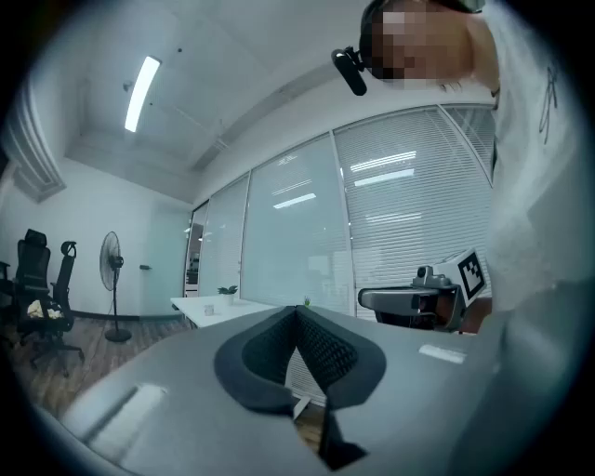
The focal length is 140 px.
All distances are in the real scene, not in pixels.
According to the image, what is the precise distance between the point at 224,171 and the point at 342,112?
1967mm

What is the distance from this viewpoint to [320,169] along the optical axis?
3.666ft

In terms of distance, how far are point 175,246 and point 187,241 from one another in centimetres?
28.0

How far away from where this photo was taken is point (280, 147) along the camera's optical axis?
1.445 m

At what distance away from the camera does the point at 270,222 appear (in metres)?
1.288

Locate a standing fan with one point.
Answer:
(112,280)

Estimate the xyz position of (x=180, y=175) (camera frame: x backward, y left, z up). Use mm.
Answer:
(-2443, 2612, 1392)

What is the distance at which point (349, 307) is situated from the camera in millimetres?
795

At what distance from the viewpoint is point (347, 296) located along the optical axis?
816 mm

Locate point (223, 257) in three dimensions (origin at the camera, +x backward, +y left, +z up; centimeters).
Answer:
(-158.7, 90.5, -24.0)

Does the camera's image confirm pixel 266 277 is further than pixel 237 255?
No

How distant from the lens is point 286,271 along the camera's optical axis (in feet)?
3.555

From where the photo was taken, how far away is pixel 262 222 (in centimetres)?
134.2

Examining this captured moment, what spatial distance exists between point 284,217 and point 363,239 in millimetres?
666

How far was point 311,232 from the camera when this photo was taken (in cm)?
103.8

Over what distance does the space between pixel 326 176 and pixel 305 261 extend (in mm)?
700

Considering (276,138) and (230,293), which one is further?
(276,138)

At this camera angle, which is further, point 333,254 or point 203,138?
point 203,138
